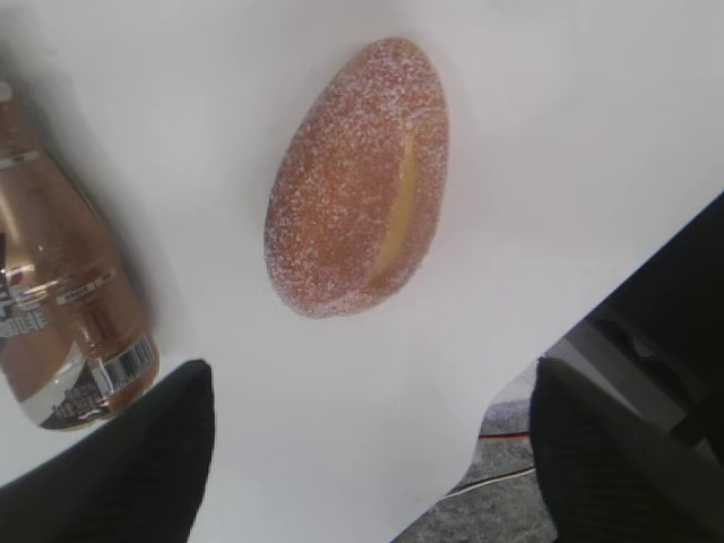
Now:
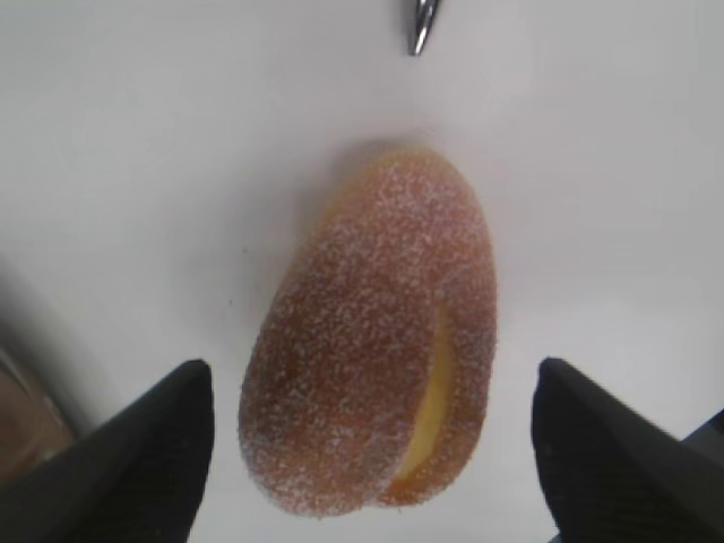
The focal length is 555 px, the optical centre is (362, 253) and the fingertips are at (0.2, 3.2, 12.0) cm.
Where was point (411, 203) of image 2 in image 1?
[391, 63]
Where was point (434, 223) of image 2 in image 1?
[407, 80]
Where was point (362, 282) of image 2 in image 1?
[357, 106]
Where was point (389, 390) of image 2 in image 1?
[373, 180]
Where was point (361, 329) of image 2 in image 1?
[355, 136]
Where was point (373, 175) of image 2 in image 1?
[367, 48]
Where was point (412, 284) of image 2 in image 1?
[390, 113]
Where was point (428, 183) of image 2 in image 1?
[403, 53]
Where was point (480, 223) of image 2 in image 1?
[438, 85]
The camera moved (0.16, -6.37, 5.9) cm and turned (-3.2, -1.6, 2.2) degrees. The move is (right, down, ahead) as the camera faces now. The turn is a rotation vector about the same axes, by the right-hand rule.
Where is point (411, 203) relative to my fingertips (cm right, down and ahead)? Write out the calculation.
Same point in image 1: (391, 63)
Lens distortion: small
Without the rotation = (391, 63) rotated by (3.2, 1.6, -2.2) degrees = (399, 26)
Parallax in y = 26 - 203 = -177 px
Pixels from centre = 26 - 253 = -227 px
Depth = (focal length × move down - pixels from centre × move ahead) / parallax = (555 × (-6.37) - (-227) × 5.9) / (-177) = (-3535.35 - (-1339.3)) / (-177) = -2196.05 / (-177) = 12.4 cm
Right of the camera = (x - centre x) × depth / focal length = (411 - 362) × 12.4 / 555 = 1.1 cm
Down from the camera = (y - centre y) × depth / focal length = (203 - 253) × 12.4 / 555 = -1.1 cm
From the fingertips = (right, down, depth) - fingertips = (1.1, -1.1, 12.4) - (0.2, 3.2, 12.0) = (0.9, -4.3, 0.4) cm
Between the fingers? no
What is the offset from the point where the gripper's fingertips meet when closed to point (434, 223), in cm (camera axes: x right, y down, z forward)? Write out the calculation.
Same point in image 1: (407, 80)
Lens distortion: small
Without the rotation = (407, 80) rotated by (3.2, 1.6, -2.2) degrees = (416, 43)
Parallax in y = 43 - 223 = -180 px
Pixels from centre = 43 - 253 = -210 px
Depth = (focal length × move down - pixels from centre × move ahead) / parallax = (555 × (-6.37) - (-210) × 5.9) / (-180) = (-3535.35 - (-1239)) / (-180) = -2296.35 / (-180) = 12.8 cm
Right of the camera = (x - centre x) × depth / focal length = (434 - 362) × 12.8 / 555 = 1.7 cm
Down from the camera = (y - centre y) × depth / focal length = (223 - 253) × 12.8 / 555 = -0.7 cm
From the fingertips = (right, down, depth) - fingertips = (1.7, -0.7, 12.8) - (0.2, 3.2, 12.0) = (1.5, -3.9, 0.8) cm
Between the fingers? no
